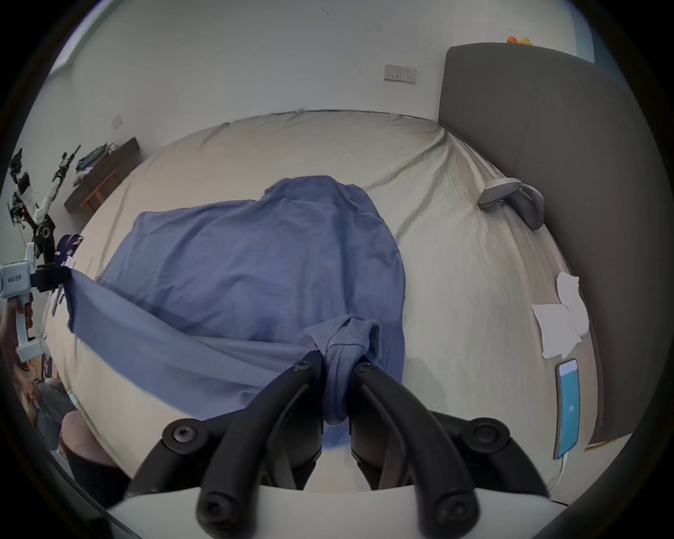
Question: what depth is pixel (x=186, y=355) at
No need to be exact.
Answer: 7 inches.

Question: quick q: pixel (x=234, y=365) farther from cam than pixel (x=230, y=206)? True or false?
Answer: False.

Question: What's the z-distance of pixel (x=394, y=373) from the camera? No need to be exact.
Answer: 7 inches.

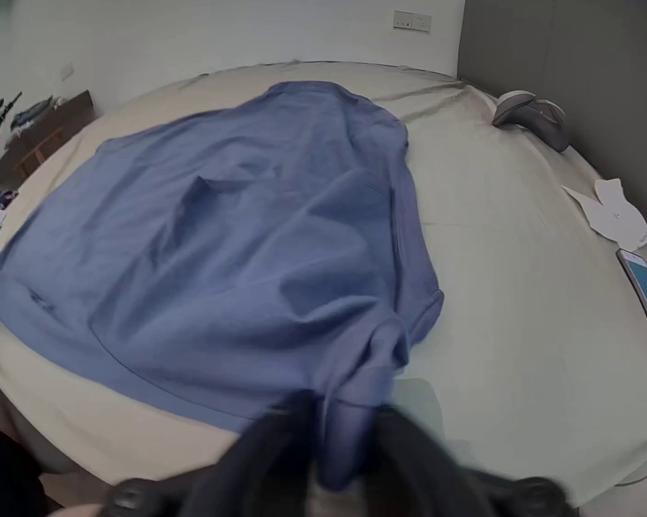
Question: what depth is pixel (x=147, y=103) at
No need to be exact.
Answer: 32 inches.

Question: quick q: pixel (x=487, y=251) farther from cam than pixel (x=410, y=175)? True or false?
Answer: False.

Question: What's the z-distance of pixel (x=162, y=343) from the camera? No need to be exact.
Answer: 5 inches.

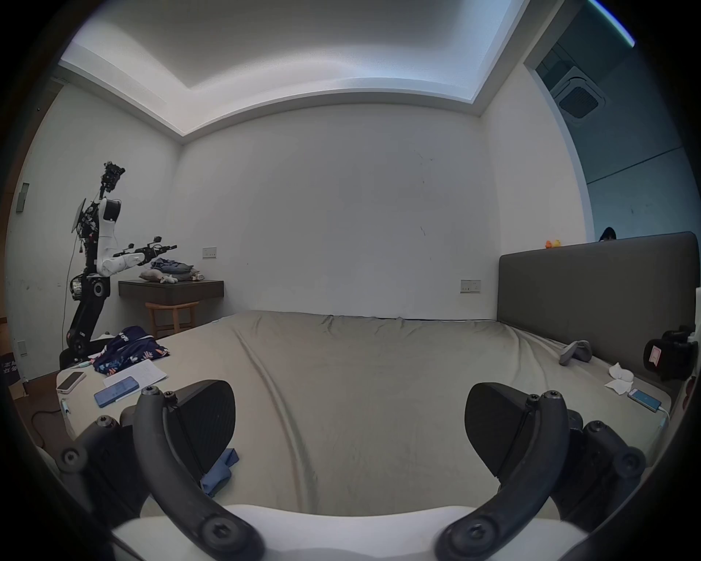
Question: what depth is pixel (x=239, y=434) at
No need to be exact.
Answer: 12 inches.

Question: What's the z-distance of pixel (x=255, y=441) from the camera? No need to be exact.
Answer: 12 inches.

